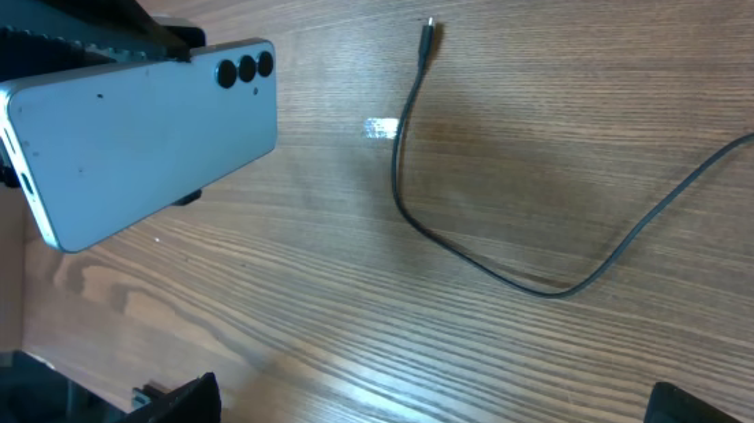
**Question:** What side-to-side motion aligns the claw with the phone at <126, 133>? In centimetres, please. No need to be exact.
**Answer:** 13 cm to the left

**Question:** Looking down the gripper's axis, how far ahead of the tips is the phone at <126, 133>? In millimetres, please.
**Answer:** ~114 mm

